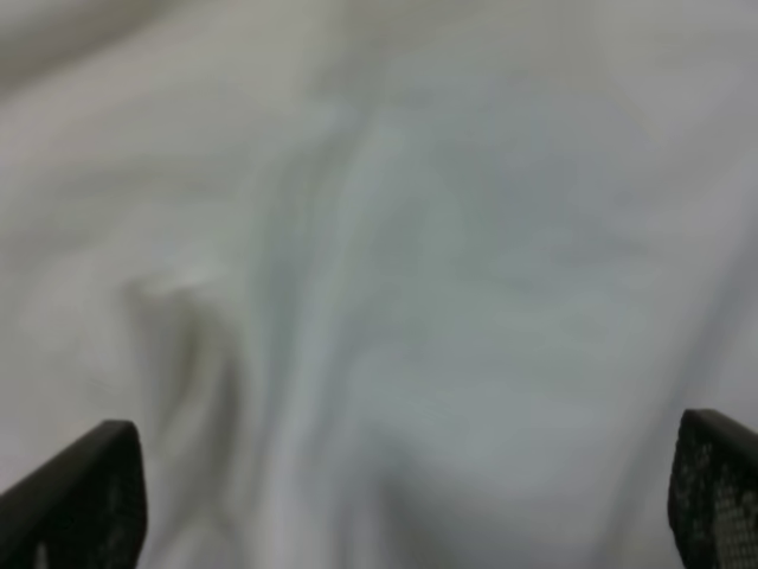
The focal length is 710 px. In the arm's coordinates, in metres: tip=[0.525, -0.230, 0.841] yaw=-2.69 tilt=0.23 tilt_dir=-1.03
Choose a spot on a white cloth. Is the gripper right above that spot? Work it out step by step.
White cloth: pixel (400, 267)
Where the gripper would land: (398, 355)
Error right in the picture ≈ 0.001 m
Error up in the picture ≈ 0.024 m
Picture right, in the arm's axes = (cos(yaw), sin(yaw)) = (cos(-2.69), sin(-2.69)) = (-0.900, -0.436)
Picture up, in the arm's axes = (-sin(yaw), cos(yaw)) = (0.436, -0.900)
Move = error right * picture right + error up * picture up = 0.001 * (-0.900, -0.436) + 0.024 * (0.436, -0.900) = (0.010, -0.022) m
New position = tip + move = (0.525, -0.230) + (0.010, -0.022) = (0.535, -0.252) m
Length of the move = sqrt(0.010^2 + (-0.022)^2) = 0.024 m
Lined up (within 0.02 m)? 0.024 >= 0.02, so no
